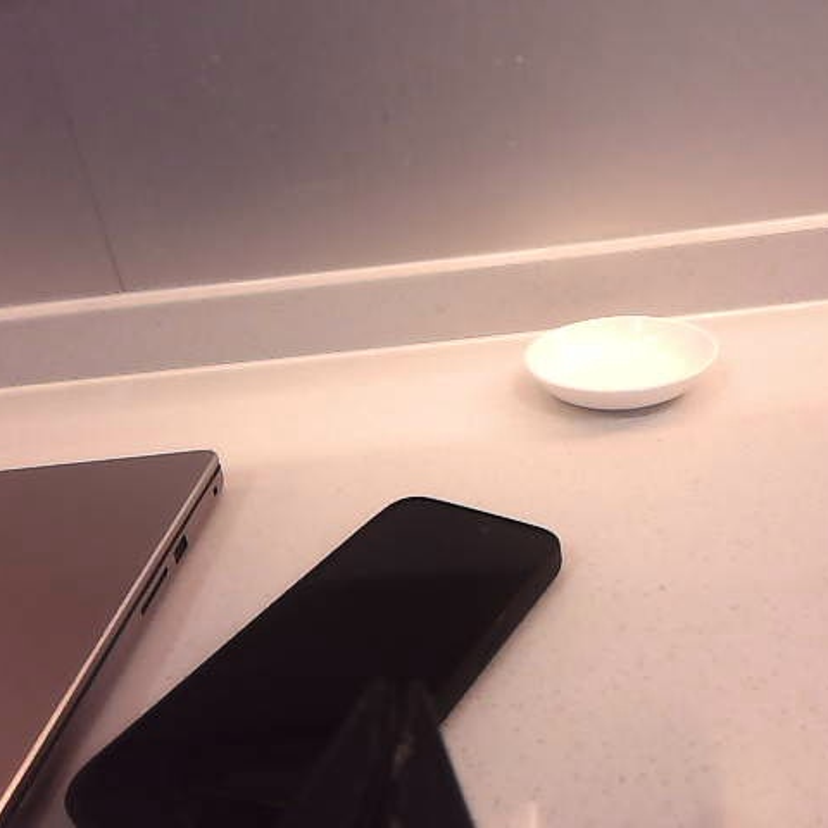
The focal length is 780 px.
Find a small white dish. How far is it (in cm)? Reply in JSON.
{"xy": [621, 361], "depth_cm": 44.6}
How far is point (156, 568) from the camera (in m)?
0.295
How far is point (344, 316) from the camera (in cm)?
51.5
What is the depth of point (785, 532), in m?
0.300
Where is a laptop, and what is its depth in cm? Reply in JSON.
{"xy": [33, 587], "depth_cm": 28.6}
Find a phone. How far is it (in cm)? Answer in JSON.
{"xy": [344, 664], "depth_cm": 24.9}
